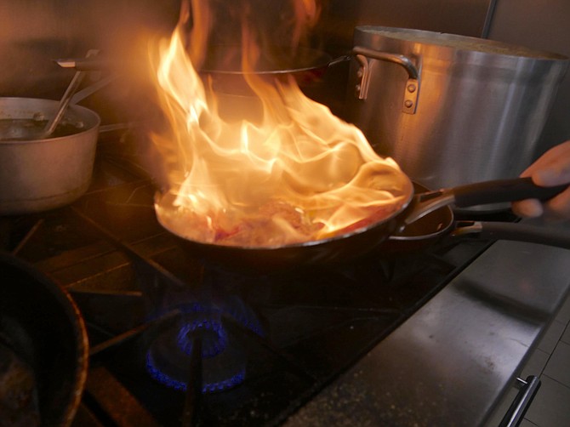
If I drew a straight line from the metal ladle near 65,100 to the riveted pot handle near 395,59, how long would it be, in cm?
approximately 50.3 centimeters
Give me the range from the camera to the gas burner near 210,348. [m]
approximately 0.819 meters
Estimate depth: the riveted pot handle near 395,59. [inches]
approximately 41.9 inches
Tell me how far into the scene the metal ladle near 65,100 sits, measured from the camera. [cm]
approximately 104.2 centimeters
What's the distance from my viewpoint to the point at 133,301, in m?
approximately 0.856 meters
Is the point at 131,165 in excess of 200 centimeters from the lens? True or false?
false
